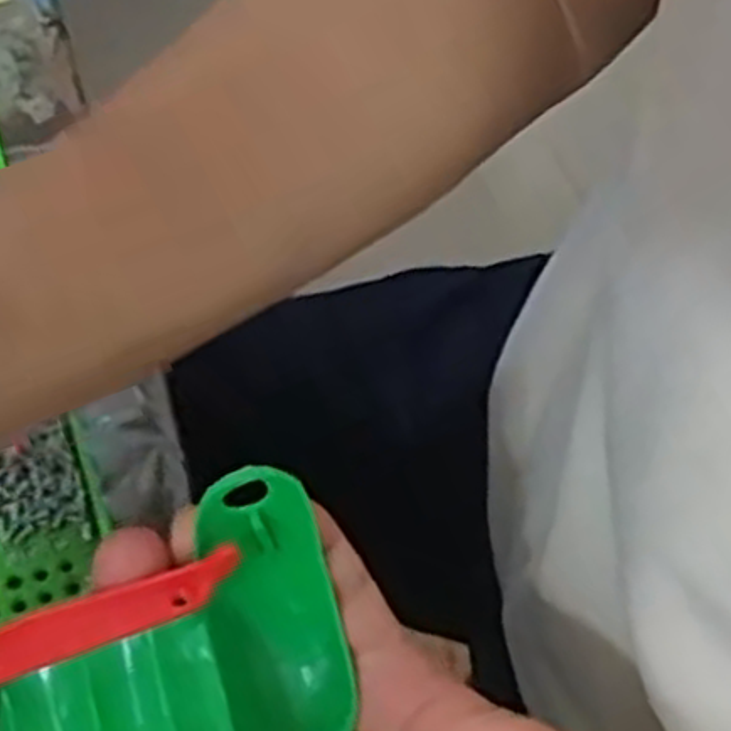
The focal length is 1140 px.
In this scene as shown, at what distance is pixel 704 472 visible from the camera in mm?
258

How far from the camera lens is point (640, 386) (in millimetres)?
279

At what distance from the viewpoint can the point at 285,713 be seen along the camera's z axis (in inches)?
10.54

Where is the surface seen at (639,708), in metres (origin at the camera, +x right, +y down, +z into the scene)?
(0.079, 0.098, 0.331)

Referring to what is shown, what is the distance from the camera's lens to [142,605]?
24.8 centimetres

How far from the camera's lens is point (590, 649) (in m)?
0.349

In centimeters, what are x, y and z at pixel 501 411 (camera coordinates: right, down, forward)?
(5.6, 1.8, 46.3)

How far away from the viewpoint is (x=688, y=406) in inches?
10.14

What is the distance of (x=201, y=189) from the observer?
9.77 inches

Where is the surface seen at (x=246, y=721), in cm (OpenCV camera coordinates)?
(-2.6, 7.9, 26.5)

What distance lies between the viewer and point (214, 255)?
0.252m

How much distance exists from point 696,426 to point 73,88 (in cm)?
30.6

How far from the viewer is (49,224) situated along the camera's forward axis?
22.0 centimetres
